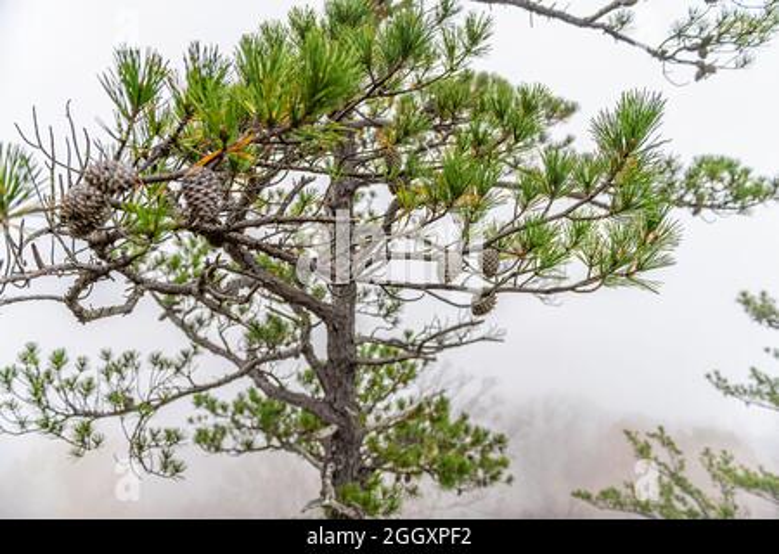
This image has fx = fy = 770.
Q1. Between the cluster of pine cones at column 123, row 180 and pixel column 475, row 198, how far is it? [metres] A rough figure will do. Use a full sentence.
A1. Measured in 3D, the distance from pixel column 475, row 198 to the cluster of pine cones at column 123, row 180 is 0.53 m.

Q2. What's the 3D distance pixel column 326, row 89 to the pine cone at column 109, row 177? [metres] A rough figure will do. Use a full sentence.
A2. The 3D distance between pixel column 326, row 89 and the pine cone at column 109, row 177 comes to 0.27 m.

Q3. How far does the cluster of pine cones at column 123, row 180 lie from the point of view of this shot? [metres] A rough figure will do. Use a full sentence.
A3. The distance from the camera to the cluster of pine cones at column 123, row 180 comes out to 0.88 m.

